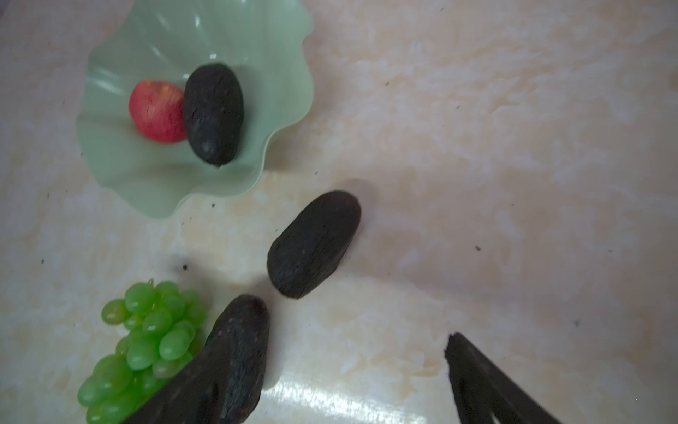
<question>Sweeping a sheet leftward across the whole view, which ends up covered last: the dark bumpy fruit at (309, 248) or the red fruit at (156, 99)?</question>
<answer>the red fruit</answer>
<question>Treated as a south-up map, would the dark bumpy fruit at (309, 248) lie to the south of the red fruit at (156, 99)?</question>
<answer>no</answer>
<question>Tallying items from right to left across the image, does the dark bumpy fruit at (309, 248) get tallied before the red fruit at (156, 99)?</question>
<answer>yes</answer>
